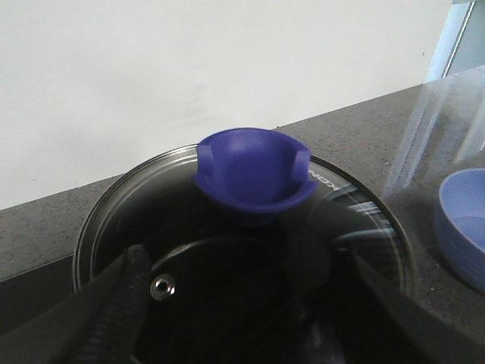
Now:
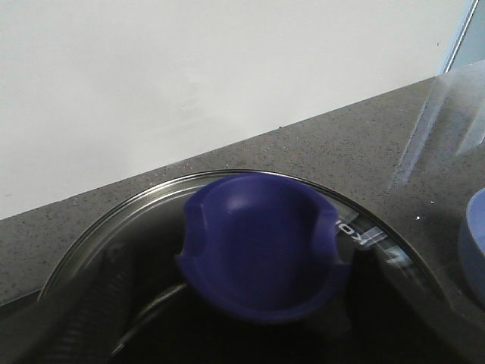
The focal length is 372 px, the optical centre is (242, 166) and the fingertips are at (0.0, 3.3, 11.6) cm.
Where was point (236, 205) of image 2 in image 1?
[234, 149]
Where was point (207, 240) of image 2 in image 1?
[214, 169]
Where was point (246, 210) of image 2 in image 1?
[243, 154]
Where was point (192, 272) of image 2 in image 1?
[204, 184]
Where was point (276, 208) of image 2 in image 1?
[264, 151]
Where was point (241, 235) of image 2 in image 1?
[237, 167]
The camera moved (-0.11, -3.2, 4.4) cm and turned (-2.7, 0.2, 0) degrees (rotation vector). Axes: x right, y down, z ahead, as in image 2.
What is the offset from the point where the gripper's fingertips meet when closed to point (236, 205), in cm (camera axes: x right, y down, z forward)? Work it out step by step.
Match in image 1: (234, 149)
Lens distortion: small
With the camera's turn undone = (234, 149) rotated by (2.7, -0.2, 0) degrees = (233, 131)
Parallax in y = 131 - 205 = -74 px
Pixels from centre = 131 - 166 = -35 px
Depth = (focal length × move down - pixels from centre × move ahead) / parallax = (372 × (-3.2) - (-35) × 4.4) / (-74) = (-1190.4 - (-154)) / (-74) = -1036.4 / (-74) = 14.0 cm
Right of the camera = (x - centre x) × depth / focal length = (236 - 242) × 14.0 / 372 = -0.2 cm
Down from the camera = (y - centre y) × depth / focal length = (205 - 166) × 14.0 / 372 = 1.5 cm
Offset = (right, down, depth) - fingertips = (-0.2, 1.5, 14.0) - (0.0, 3.3, 11.6) = (-0.2, -1.8, 2.4) cm
If I closed now, would that point be between the fingertips? no
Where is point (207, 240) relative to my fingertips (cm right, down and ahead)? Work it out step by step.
Match in image 1: (214, 169)
Lens distortion: small
With the camera's turn undone = (214, 169) rotated by (2.7, -0.2, 0) degrees = (213, 151)
Parallax in y = 151 - 240 = -89 px
Pixels from centre = 151 - 166 = -15 px
Depth = (focal length × move down - pixels from centre × move ahead) / parallax = (372 × (-3.2) - (-15) × 4.4) / (-89) = (-1190.4 - (-66)) / (-89) = -1124.4 / (-89) = 12.6 cm
Right of the camera = (x - centre x) × depth / focal length = (207 - 242) × 12.6 / 372 = -1.2 cm
Down from the camera = (y - centre y) × depth / focal length = (240 - 166) × 12.6 / 372 = 2.5 cm
Offset = (right, down, depth) - fingertips = (-1.2, 2.5, 12.6) - (0.0, 3.3, 11.6) = (-1.2, -0.8, 1.0) cm
If I closed now, would that point be between the fingertips? maybe
